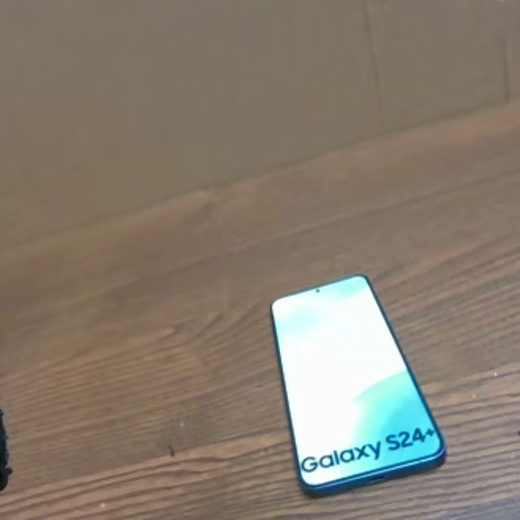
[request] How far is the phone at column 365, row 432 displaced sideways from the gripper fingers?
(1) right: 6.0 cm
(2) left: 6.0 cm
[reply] (1)
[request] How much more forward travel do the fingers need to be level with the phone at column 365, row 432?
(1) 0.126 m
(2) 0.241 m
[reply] (1)
